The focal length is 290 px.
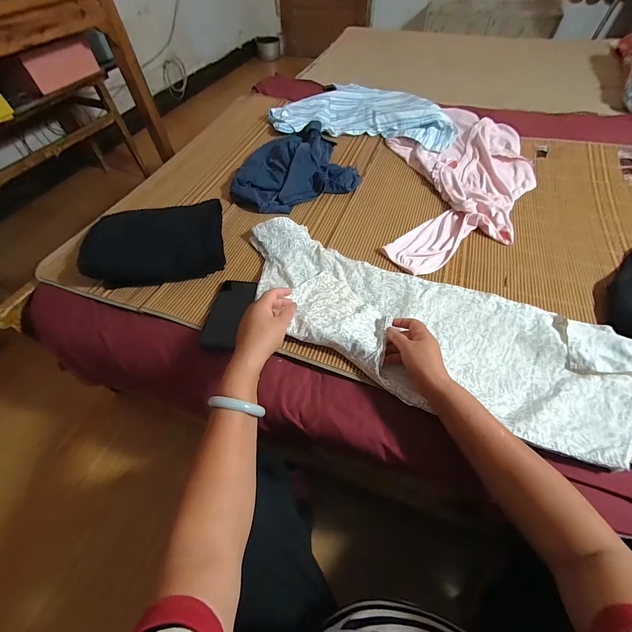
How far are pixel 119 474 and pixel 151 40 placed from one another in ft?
7.639

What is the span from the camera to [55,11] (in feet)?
2.897

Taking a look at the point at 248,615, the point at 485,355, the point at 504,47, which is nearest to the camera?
the point at 248,615

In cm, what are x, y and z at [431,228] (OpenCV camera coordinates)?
(27.9, -21.1, 71.1)

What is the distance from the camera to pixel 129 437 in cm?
86.1

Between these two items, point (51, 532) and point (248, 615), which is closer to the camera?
point (248, 615)

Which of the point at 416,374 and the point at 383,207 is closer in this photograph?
the point at 416,374

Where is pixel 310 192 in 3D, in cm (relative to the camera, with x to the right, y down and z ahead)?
(-1.3, -33.2, 79.2)

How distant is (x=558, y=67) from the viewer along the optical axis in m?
1.330

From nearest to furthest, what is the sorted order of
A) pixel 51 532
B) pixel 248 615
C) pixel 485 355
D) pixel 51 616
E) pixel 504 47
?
pixel 248 615
pixel 485 355
pixel 51 616
pixel 51 532
pixel 504 47

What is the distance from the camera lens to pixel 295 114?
0.992 m

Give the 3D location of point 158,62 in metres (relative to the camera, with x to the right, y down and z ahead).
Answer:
(-0.982, -1.577, 1.833)

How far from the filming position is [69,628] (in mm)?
665

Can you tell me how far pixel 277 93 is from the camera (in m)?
1.167

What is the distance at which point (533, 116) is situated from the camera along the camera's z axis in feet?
3.376

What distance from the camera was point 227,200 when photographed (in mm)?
771

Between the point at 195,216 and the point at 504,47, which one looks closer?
the point at 195,216

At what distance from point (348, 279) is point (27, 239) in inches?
64.76

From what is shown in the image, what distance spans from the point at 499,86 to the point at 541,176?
0.810m

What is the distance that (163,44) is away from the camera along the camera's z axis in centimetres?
181.8

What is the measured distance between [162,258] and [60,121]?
1423 millimetres

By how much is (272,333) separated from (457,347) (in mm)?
329

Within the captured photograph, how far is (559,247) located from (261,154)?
81.5 cm
